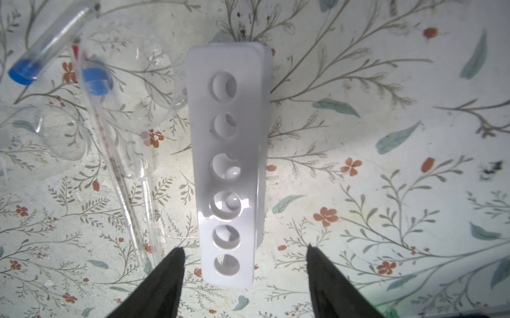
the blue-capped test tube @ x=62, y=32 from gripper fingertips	19.5 cm
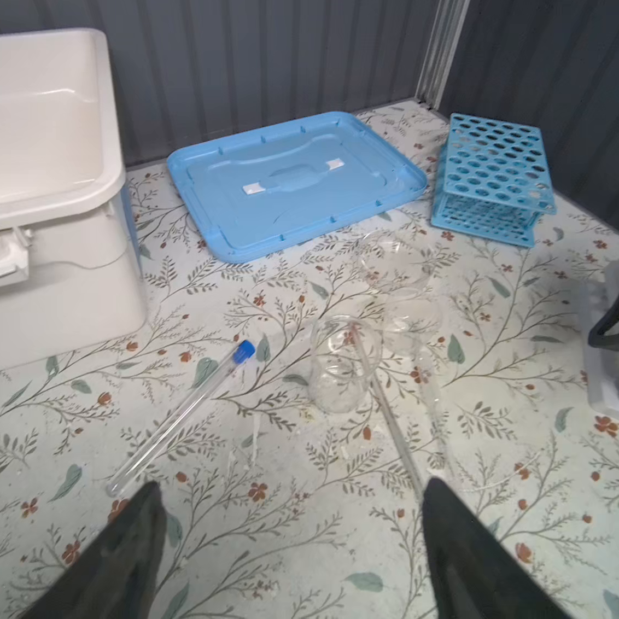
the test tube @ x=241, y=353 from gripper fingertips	26.4 cm
